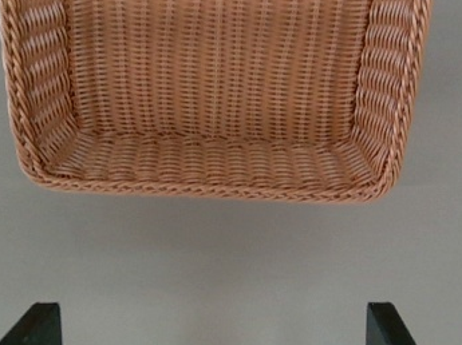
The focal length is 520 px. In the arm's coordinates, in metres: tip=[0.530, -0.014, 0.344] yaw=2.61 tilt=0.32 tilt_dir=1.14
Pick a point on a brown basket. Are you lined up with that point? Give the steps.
Brown basket: at (194, 52)
Spot straight below the gripper: (222, 39)
Gap right in the picture ≈ -0.026 m
Gap up in the picture ≈ -0.013 m
Picture right, in the arm's axes = (cos(yaw), sin(yaw)) = (cos(2.61), sin(2.61)) = (-0.862, 0.507)
Picture up, in the arm's axes = (-sin(yaw), cos(yaw)) = (-0.507, -0.862)
Move = gap right × picture right + gap up × picture up = -0.026 × (-0.862, 0.507) + (-0.013) × (-0.507, -0.862) = (0.029, -0.002) m
Target = tip + move = (0.530, -0.014) + (0.029, -0.002) = (0.559, -0.016) m
Distance to move = √(0.029² + (-0.002)²) = 0.029 m
Lined up (within 0.02 m)? 0.029 ≥ 0.02, so no
